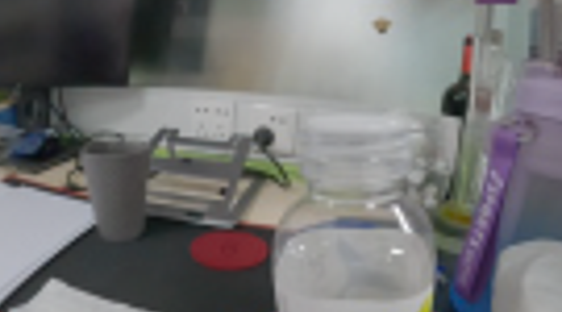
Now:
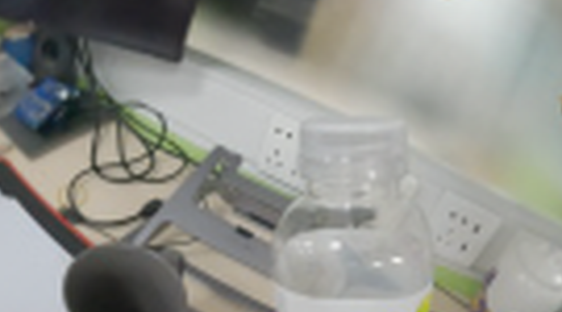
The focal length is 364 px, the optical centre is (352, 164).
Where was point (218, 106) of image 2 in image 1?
[158, 111]
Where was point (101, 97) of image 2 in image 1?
[75, 134]
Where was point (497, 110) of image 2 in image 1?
[333, 48]
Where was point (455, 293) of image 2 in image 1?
hidden
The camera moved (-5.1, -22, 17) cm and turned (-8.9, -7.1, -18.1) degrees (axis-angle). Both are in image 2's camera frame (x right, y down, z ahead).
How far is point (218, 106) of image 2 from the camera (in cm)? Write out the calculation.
Match in image 1: (158, 111)
Lens distortion: too large to triangulate
Estimated depth ≈ 46.1 cm
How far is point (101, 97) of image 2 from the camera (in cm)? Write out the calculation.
Match in image 1: (75, 134)
Lens distortion: too large to triangulate
Estimated depth ≈ 47.3 cm
